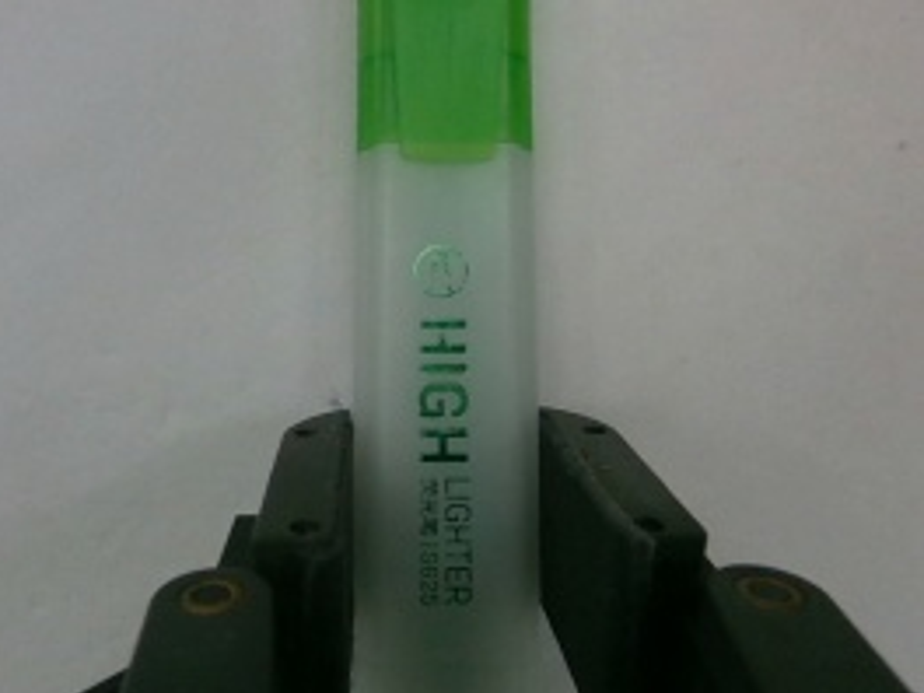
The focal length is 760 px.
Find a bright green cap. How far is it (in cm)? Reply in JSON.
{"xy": [446, 47], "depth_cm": 8.8}
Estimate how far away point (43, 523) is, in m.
0.113
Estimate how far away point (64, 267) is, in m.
0.115
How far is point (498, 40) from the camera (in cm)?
8.8
